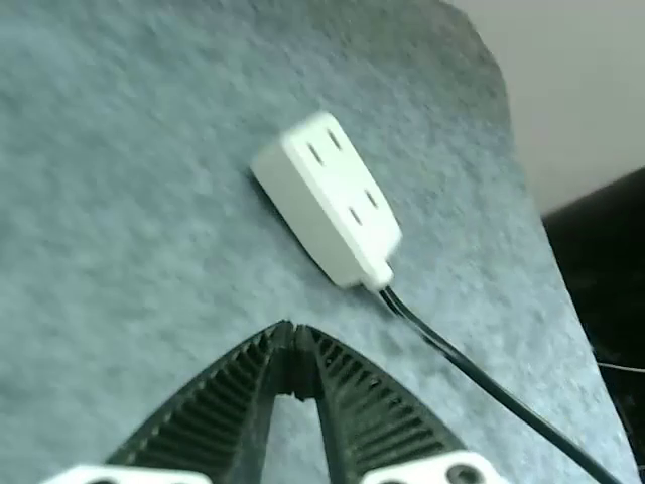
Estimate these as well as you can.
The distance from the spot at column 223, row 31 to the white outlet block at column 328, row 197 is 0.080 m.
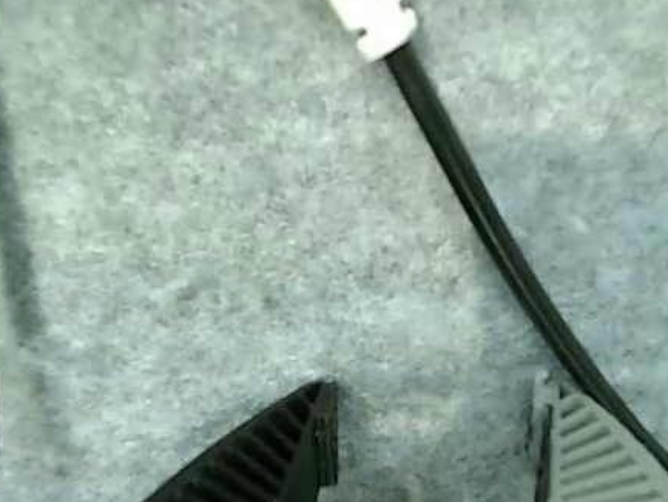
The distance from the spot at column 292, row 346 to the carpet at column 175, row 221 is 0.028 m.
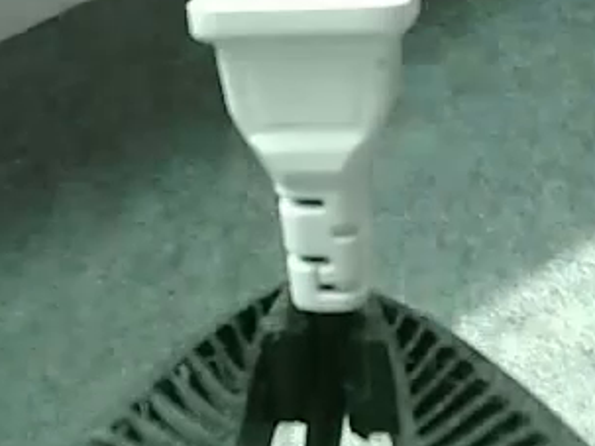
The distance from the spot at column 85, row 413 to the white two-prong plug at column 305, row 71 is 0.269 m.
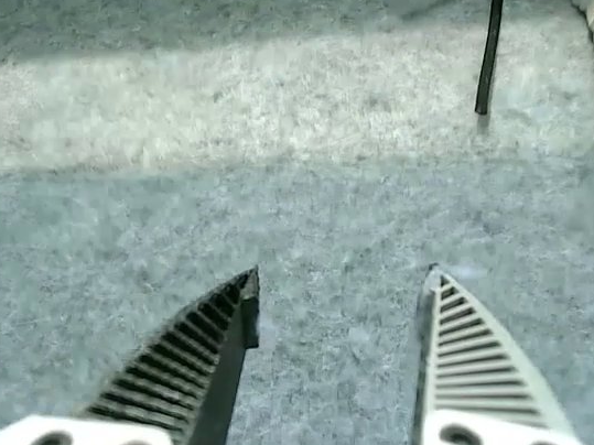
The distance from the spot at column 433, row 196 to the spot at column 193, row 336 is 0.138 m.
